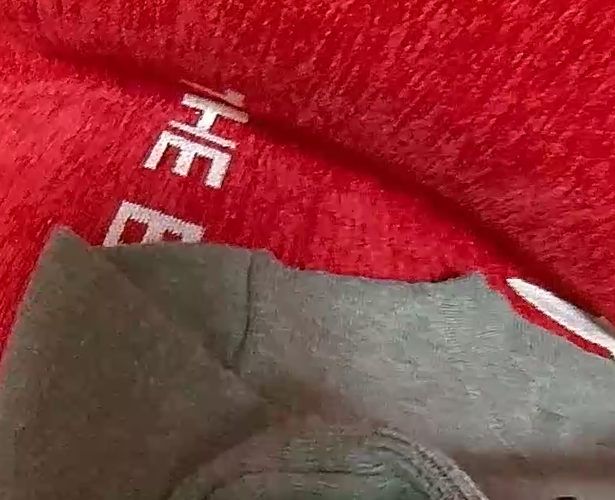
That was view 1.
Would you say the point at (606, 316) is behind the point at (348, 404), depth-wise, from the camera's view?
Yes.

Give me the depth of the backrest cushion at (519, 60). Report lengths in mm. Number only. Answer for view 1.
144

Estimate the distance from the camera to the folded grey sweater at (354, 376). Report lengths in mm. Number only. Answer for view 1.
152

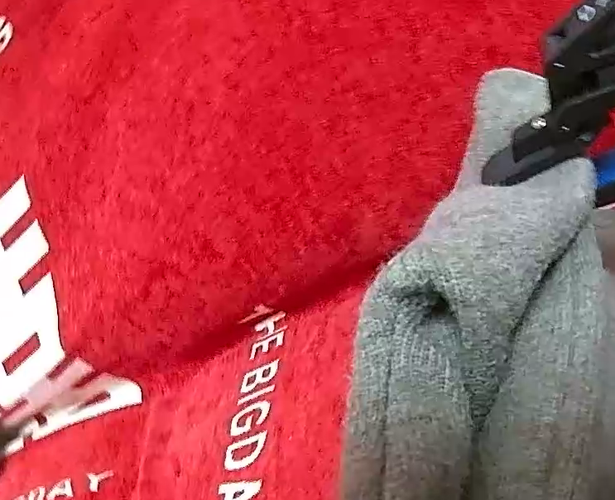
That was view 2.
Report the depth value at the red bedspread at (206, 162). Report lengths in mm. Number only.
371

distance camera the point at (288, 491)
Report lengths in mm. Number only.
244

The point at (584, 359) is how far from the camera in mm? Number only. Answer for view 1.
215

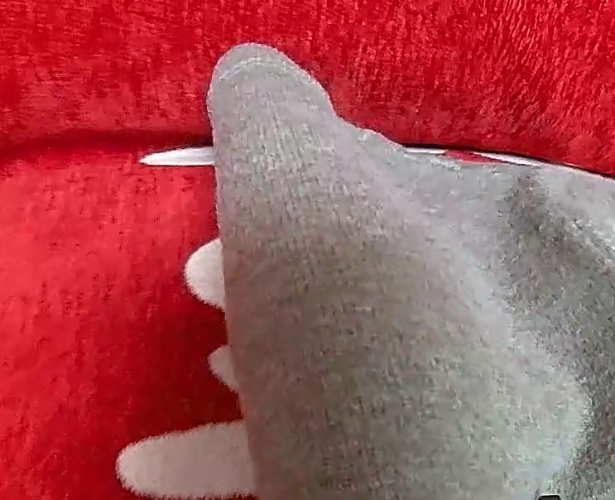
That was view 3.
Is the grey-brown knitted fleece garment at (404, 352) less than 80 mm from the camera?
No.

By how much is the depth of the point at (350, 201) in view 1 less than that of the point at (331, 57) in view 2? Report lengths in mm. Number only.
117

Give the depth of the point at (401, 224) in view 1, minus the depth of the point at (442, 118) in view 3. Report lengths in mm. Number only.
-40

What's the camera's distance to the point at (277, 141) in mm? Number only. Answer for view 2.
353

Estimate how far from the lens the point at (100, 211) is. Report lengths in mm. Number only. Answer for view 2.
427

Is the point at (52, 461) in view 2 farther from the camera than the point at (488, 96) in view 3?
Yes.

